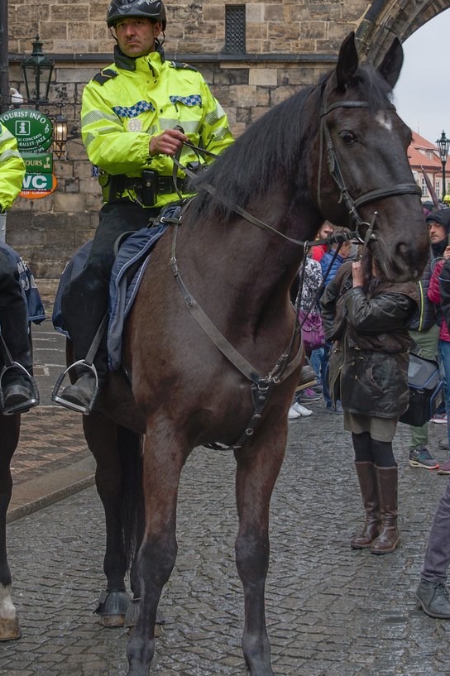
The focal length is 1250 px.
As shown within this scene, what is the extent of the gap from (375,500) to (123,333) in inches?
113

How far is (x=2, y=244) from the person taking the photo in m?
5.32

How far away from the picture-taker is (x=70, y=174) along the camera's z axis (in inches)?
873

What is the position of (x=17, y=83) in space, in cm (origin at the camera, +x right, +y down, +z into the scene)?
(-370, -452, 2200)

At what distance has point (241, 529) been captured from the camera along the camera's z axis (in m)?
4.42

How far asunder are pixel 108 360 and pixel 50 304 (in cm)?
1763

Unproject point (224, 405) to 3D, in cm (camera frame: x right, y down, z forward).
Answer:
(0, 22, 422)

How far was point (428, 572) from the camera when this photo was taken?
5674 millimetres

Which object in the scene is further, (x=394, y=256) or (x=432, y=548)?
(x=432, y=548)

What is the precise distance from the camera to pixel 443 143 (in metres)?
44.7

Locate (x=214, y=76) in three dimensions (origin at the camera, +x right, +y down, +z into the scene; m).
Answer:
(-0.18, -4.59, 21.75)

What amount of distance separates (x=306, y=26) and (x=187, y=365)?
1834cm

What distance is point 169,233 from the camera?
15.4 feet

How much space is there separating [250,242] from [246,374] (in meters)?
0.45

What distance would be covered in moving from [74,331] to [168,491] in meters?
1.03

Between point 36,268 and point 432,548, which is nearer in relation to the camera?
point 432,548

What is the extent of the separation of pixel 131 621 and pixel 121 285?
1529mm

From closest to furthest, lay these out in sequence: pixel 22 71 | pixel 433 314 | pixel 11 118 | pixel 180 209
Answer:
1. pixel 180 209
2. pixel 433 314
3. pixel 11 118
4. pixel 22 71

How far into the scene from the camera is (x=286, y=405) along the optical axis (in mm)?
4451

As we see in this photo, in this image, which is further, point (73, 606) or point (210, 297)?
point (73, 606)

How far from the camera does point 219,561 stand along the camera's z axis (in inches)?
254

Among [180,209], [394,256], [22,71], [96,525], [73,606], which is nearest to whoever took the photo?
[394,256]

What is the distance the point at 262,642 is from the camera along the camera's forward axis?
14.3ft
